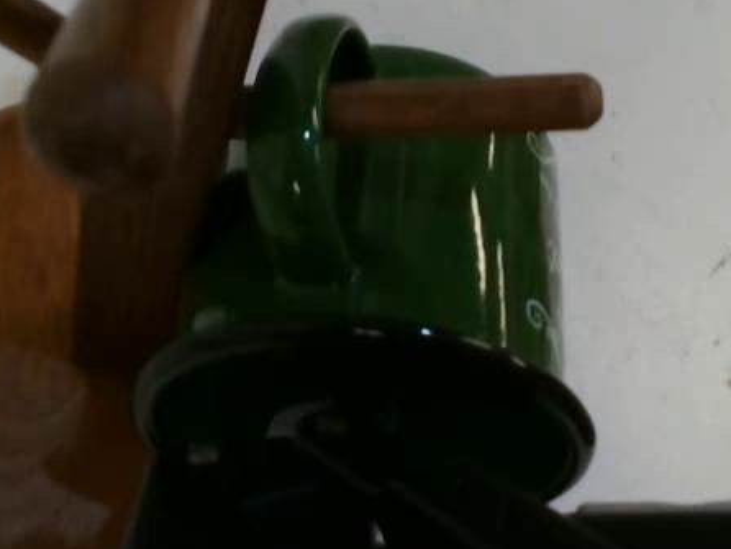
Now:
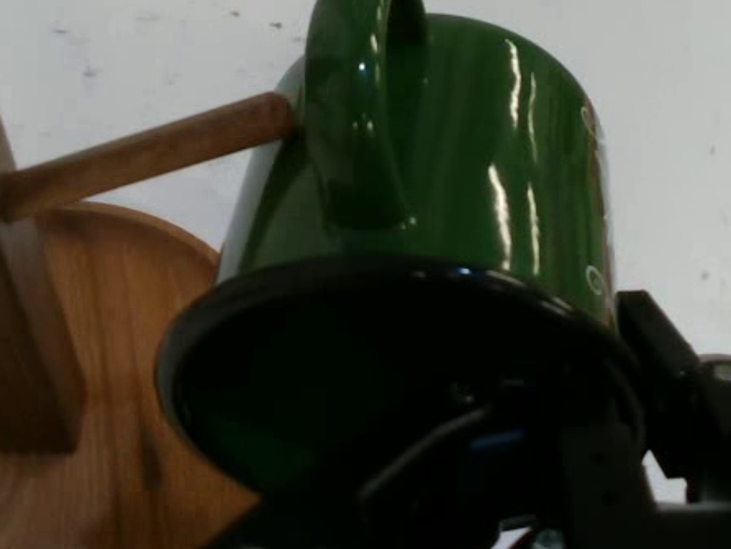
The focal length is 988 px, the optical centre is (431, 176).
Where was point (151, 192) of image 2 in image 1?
hidden
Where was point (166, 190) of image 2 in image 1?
hidden
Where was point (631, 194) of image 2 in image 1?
out of view
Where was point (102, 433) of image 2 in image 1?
hidden
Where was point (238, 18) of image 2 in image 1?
out of view
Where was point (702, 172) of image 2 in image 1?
out of view
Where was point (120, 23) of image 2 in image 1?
out of view
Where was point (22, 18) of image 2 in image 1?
out of view
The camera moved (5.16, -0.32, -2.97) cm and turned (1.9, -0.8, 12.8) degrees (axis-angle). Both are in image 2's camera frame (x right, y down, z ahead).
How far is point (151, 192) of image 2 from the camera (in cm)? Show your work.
In image 1: hidden, so can't triangulate
Depth by eye ~ 37.6 cm
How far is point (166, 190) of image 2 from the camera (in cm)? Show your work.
In image 1: hidden, so can't triangulate
Depth by eye ~ 37.8 cm
